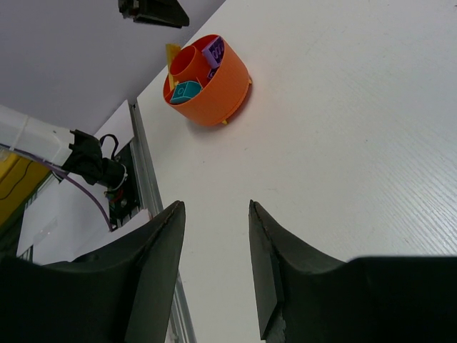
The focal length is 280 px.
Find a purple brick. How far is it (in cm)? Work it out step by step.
Pixel: (213, 51)
Edges: (209, 43), (221, 59)
Size in the image = sqrt((221 - 209)^2 + (59 - 43)^2) = 20 px
Physical size: about 3.1 cm
Distance from the camera = focal length * physical size / size in the image = 280 * 3.1 / 20 = 43.4 cm
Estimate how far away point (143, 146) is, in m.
0.691
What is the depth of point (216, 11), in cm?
73.3
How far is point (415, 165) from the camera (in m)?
0.306
